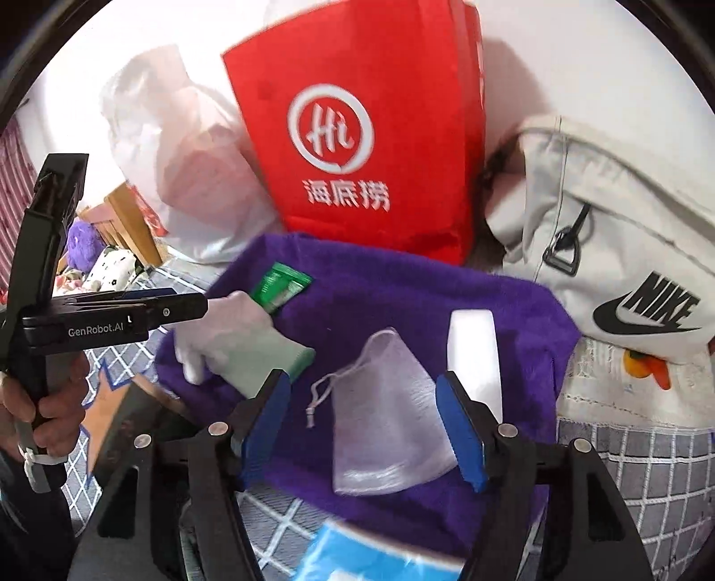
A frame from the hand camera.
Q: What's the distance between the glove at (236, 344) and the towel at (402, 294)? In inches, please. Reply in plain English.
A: From the glove at (236, 344) to the towel at (402, 294) it is 6.3 inches.
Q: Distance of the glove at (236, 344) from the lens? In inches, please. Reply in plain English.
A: Seen from the camera, the glove at (236, 344) lies at a depth of 8.8 inches.
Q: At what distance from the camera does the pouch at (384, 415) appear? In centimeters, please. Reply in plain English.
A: The estimated depth of the pouch at (384, 415) from the camera is 17.6 centimeters.
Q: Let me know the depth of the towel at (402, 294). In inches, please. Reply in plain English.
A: In camera coordinates, the towel at (402, 294) has a depth of 10.3 inches.
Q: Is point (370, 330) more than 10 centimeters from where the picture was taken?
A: Yes
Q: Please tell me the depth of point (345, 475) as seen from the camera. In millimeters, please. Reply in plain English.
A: Point (345, 475) is at a depth of 157 millimeters.
